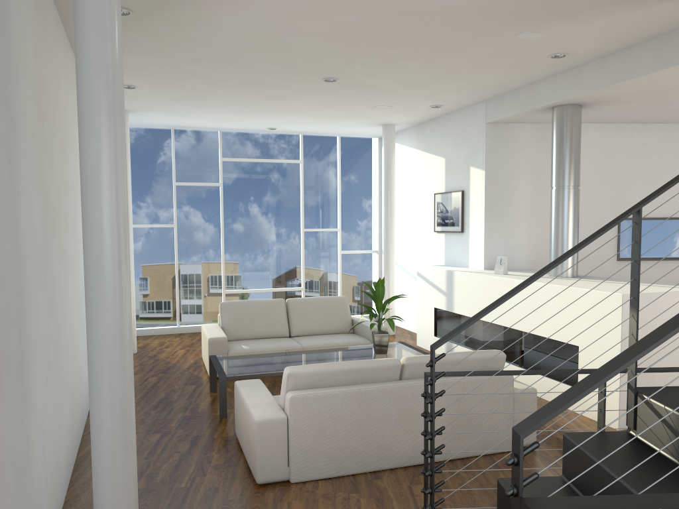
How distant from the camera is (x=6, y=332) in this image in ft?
5.54

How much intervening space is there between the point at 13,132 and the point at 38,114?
1.79 ft

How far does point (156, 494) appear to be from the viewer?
2800mm

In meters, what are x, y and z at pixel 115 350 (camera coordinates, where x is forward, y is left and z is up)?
(1.97, 0.75, -0.27)

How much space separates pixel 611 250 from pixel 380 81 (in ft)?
9.03

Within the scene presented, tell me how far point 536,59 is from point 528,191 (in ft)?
5.42

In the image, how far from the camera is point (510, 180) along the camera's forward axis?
17.9ft

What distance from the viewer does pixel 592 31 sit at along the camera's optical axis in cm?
348

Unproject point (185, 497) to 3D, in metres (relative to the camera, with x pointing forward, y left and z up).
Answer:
(2.77, 0.73, -1.07)

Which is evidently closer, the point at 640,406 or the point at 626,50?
the point at 640,406

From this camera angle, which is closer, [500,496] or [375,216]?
[500,496]

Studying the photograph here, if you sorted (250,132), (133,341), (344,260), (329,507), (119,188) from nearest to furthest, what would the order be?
(119,188) → (329,507) → (133,341) → (250,132) → (344,260)

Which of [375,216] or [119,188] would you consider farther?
[375,216]

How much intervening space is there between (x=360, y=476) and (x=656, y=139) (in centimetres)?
444

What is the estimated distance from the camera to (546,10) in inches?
123

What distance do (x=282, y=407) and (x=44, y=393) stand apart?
115 centimetres

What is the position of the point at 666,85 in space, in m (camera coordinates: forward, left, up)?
(3.97, -2.21, 1.25)

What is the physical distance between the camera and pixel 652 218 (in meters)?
5.55

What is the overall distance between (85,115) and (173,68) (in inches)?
99.9

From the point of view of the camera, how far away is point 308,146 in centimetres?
742

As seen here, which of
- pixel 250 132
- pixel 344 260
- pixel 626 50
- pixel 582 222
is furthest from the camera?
pixel 344 260

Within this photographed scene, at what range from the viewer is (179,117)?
6.13m

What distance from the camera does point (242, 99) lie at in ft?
17.3
